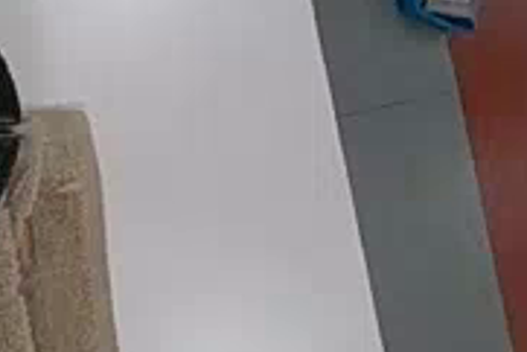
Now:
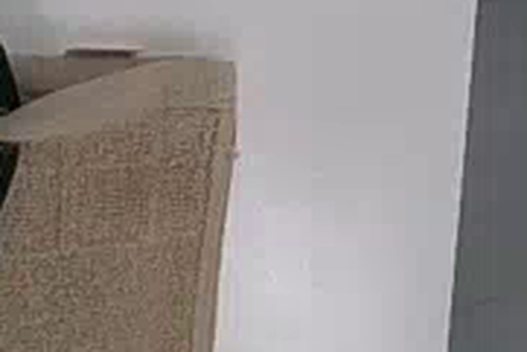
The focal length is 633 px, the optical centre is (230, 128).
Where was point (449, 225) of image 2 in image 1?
[351, 258]
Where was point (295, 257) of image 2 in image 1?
[229, 304]
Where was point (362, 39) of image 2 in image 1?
[240, 115]
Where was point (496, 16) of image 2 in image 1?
[365, 127]
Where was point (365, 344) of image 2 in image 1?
out of view
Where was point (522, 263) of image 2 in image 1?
out of view
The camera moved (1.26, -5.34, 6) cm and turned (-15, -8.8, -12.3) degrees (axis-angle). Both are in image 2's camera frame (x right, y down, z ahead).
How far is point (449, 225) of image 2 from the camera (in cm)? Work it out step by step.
In image 1: (351, 258)
Lens distortion: small
With the camera's turn undone = (351, 258) rotated by (15, 8.8, 12.3) degrees = (437, 127)
Parallax in y = 127 - 225 = -98 px
Pixels from centre = 127 - 128 = -1 px
Depth = (focal length × move down - pixels from centre × move ahead) / parallax = (633 × (-5.34) - (-1) × 6) / (-98) = (-3380.22 - (-6)) / (-98) = -3374.22 / (-98) = 34.4 cm
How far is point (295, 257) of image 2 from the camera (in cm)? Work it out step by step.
In image 1: (229, 304)
Lens distortion: small
With the camera's turn undone = (229, 304) rotated by (15, 8.8, 12.3) degrees = (306, 142)
Parallax in y = 142 - 257 = -115 px
Pixels from centre = 142 - 128 = 14 px
Depth = (focal length × move down - pixels from centre × move ahead) / parallax = (633 × (-5.34) - 14 × 6) / (-115) = (-3380.22 - 84) / (-115) = -3464.22 / (-115) = 30.1 cm
